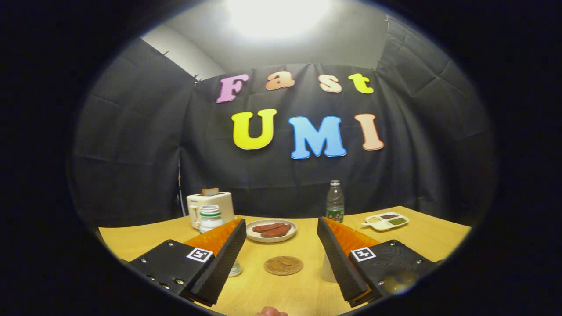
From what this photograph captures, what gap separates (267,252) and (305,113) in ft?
2.812

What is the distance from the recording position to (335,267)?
0.072m

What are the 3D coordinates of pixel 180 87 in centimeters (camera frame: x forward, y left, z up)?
(78.4, 88.6, 73.6)

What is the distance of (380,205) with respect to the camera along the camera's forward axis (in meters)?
0.708

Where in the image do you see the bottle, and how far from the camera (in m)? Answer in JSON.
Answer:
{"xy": [334, 202], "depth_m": 0.418}

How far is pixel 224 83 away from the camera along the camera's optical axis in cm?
97.1

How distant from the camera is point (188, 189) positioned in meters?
0.832

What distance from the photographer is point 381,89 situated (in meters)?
0.754

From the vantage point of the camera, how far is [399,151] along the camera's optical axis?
694mm

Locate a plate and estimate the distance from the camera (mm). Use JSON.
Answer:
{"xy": [271, 239], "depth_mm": 391}

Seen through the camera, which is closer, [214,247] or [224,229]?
[214,247]

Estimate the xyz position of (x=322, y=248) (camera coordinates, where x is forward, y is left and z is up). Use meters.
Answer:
(0.345, -0.107, -0.288)

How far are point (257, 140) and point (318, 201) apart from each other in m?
0.552

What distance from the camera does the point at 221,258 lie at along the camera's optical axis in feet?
0.218

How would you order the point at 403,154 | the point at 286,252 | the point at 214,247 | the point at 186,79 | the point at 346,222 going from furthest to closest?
1. the point at 186,79
2. the point at 403,154
3. the point at 346,222
4. the point at 286,252
5. the point at 214,247

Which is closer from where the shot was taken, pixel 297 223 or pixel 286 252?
pixel 286 252

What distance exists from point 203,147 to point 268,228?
760 millimetres

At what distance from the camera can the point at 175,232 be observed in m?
0.362

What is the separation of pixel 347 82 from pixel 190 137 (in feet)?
4.092

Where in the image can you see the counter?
(144, 241)

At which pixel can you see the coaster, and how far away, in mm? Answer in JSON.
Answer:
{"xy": [282, 266], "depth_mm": 264}
